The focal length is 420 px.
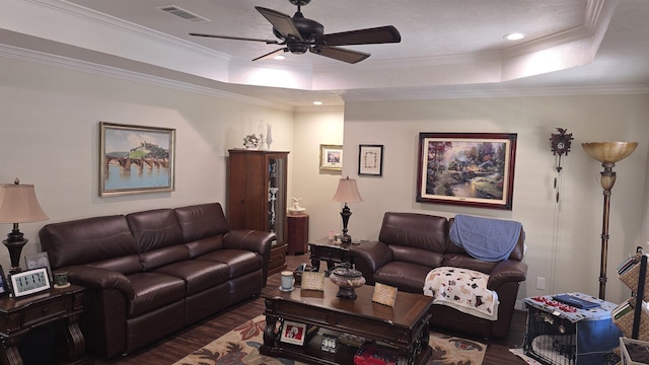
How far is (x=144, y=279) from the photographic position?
369cm

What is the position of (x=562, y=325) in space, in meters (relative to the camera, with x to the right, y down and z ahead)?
(1.87, 1.13, 3.35)

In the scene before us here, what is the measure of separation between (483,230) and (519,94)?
1562 millimetres

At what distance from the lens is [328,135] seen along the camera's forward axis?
6996 millimetres

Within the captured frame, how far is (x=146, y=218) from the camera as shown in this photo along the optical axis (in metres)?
4.36

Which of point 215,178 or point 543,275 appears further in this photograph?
point 215,178

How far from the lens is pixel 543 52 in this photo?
12.8 ft

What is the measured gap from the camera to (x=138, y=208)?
15.1 ft

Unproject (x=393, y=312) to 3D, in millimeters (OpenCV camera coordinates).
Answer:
(510, 957, 3117)

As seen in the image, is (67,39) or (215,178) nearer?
(67,39)

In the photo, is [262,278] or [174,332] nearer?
[174,332]

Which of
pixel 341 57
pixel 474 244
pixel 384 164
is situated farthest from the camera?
pixel 384 164

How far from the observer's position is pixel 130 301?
11.0 ft

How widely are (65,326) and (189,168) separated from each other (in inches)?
96.7

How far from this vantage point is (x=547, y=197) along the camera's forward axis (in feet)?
15.1

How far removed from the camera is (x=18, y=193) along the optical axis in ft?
9.98

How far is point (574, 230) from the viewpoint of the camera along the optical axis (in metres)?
4.50

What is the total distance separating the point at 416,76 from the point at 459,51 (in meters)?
0.58

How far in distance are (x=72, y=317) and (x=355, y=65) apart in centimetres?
379

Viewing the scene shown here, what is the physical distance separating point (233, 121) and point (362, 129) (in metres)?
1.79

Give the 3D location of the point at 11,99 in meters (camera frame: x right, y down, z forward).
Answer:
(-2.55, -0.67, 3.45)

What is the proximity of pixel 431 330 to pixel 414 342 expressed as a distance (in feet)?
3.82

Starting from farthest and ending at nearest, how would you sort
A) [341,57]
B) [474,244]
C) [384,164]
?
[384,164], [474,244], [341,57]
